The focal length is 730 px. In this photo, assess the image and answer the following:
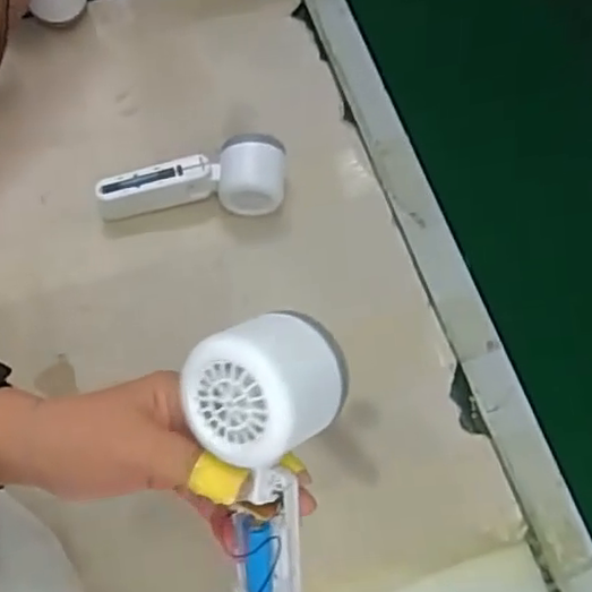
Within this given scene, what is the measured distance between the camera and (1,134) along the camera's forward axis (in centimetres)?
67.6

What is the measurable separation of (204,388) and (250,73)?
491 millimetres

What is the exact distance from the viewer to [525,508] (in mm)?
598

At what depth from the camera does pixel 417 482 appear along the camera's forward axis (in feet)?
1.972

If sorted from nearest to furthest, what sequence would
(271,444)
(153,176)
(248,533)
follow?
1. (271,444)
2. (248,533)
3. (153,176)

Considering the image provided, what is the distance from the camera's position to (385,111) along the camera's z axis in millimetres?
731

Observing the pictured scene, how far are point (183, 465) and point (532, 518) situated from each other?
371 mm

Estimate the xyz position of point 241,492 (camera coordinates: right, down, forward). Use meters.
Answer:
(-0.025, 0.088, 0.322)

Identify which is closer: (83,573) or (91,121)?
(83,573)

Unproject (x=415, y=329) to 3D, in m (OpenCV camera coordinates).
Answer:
(0.101, 0.031, 0.652)

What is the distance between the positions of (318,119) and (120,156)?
7.45 inches

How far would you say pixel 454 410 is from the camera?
626 millimetres

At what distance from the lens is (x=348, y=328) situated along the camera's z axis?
2.134ft

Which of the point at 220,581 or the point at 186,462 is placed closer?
the point at 186,462

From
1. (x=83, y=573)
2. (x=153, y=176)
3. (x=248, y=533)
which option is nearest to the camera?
(x=248, y=533)

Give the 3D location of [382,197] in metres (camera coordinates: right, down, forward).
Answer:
(0.075, -0.088, 0.688)

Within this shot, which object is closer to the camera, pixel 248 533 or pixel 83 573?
pixel 248 533

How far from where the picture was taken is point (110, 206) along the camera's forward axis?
2.178ft

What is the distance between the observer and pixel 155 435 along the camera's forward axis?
1.090 ft

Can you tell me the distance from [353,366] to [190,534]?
0.198 meters

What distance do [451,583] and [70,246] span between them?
428 millimetres

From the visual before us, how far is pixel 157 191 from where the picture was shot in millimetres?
663

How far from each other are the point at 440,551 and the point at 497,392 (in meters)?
0.141
